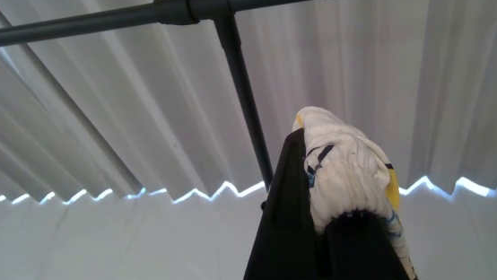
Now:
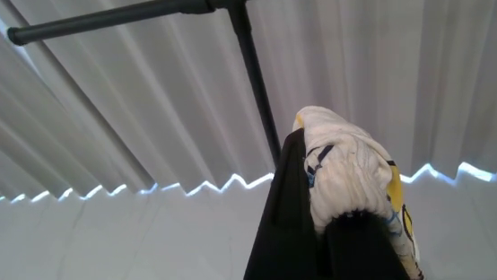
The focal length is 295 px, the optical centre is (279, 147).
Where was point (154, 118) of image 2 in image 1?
[142, 122]
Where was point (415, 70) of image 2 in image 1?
[416, 81]
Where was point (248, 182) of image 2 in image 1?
[239, 190]
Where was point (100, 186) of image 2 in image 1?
[85, 190]
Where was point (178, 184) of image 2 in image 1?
[167, 190]
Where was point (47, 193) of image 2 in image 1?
[28, 196]
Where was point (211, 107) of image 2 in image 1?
[202, 113]
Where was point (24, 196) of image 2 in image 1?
[4, 197]
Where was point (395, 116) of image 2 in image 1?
[393, 127]
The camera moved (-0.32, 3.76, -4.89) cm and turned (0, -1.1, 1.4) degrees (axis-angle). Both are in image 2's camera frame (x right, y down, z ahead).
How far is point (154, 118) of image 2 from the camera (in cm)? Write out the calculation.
In image 1: (142, 122)
Lens distortion: small
Corrected for the turn = (142, 122) rotated by (0, 1.1, -1.4) degrees = (148, 125)
Parallax in y = 125 − 118 = 7 px, too small to triangulate
Depth by eye ≈ 127.1 cm
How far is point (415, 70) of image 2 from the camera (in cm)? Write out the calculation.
In image 1: (416, 81)
Lens distortion: small
Corrected for the turn = (416, 81) rotated by (0, 1.1, -1.4) degrees = (421, 77)
Parallax in y = 77 − 70 = 7 px, too small to triangulate
Depth by eye ≈ 100.6 cm
